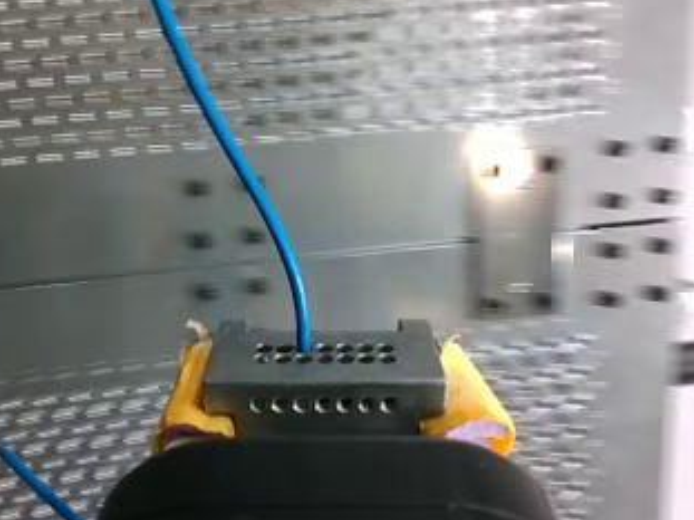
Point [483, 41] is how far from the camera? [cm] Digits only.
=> 38.2
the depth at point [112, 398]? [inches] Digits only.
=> 15.5
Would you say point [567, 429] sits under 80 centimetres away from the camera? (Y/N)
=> Y
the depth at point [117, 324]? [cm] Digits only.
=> 38.7
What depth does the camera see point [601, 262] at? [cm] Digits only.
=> 41.4
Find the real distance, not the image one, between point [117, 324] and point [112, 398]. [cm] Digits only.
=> 4.6
